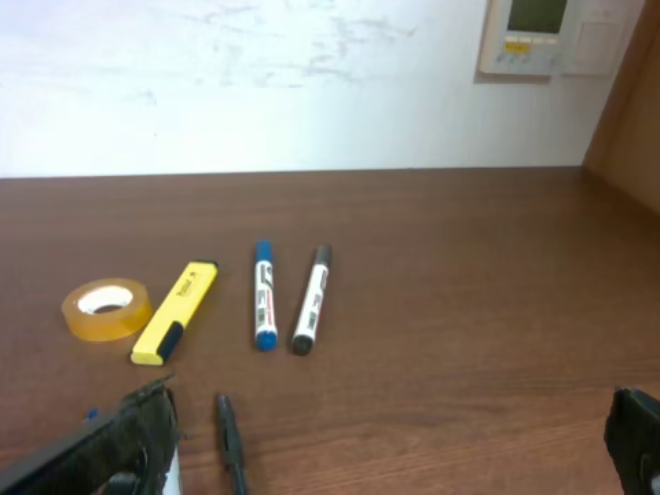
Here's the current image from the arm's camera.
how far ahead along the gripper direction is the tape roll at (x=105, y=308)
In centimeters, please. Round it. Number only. 22
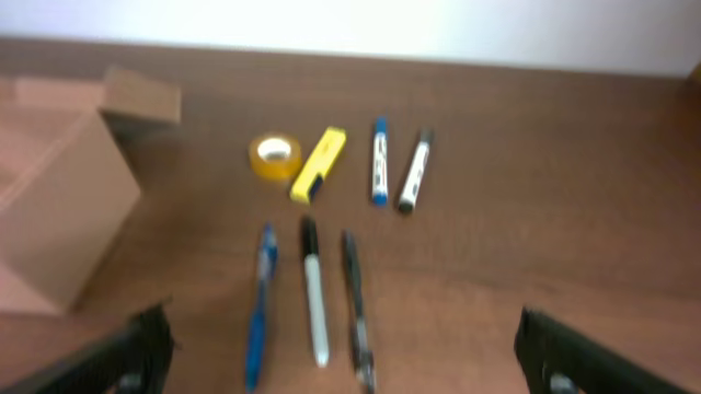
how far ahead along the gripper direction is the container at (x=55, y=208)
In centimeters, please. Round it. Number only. 15
